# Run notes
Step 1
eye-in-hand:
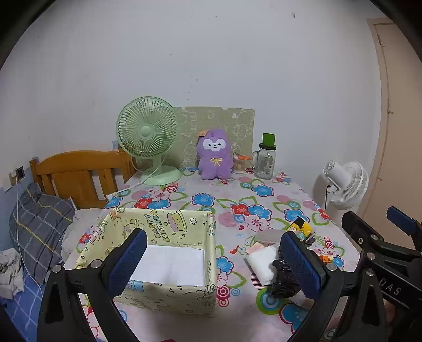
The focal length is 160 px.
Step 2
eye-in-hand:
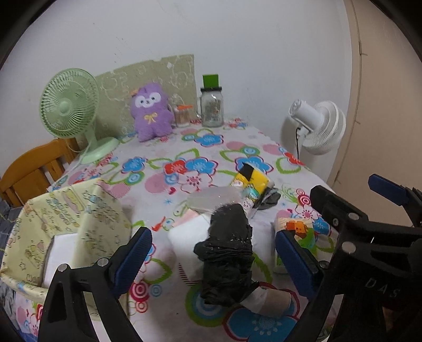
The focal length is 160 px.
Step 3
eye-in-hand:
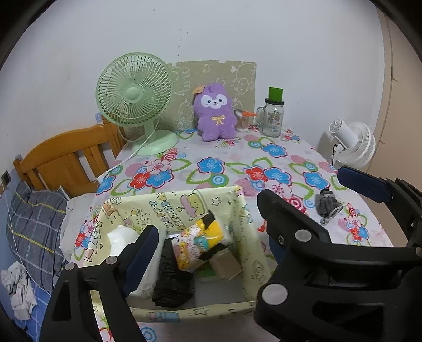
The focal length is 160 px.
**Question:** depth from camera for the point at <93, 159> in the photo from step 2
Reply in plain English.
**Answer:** Its depth is about 427 millimeters.

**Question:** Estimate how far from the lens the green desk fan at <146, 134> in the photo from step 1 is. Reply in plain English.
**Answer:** That's 463 millimeters.

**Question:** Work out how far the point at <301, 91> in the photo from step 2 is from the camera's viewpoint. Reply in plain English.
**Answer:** Roughly 674 millimeters from the viewpoint.

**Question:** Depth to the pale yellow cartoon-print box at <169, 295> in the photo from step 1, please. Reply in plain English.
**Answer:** I'd say 150 millimeters.

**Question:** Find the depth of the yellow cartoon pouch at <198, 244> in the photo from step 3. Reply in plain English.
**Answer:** Maybe 179 millimeters.

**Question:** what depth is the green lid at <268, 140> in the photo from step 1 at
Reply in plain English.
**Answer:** 601 millimeters from the camera.

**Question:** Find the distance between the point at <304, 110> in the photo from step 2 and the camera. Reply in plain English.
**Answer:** Maybe 559 millimeters.

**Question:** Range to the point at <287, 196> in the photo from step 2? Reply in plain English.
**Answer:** I'd estimate 262 millimeters.

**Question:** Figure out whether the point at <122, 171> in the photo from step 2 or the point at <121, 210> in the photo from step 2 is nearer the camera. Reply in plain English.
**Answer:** The point at <121, 210> in the photo from step 2 is nearer the lens.

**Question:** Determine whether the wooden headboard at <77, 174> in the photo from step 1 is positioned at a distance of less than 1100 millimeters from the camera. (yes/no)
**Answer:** Yes.

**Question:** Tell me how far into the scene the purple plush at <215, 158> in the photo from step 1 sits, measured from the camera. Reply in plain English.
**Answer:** It's about 626 millimeters away.

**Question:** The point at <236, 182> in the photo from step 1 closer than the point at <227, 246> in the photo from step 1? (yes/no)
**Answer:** No.

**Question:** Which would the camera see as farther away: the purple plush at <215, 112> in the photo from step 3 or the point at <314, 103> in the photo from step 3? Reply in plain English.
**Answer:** The point at <314, 103> in the photo from step 3 is further.

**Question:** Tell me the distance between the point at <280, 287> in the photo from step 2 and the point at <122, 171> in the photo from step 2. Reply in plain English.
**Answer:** Somewhere around 398 millimeters.

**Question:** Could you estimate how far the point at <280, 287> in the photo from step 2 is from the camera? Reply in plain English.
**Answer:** I'd say 147 millimeters.

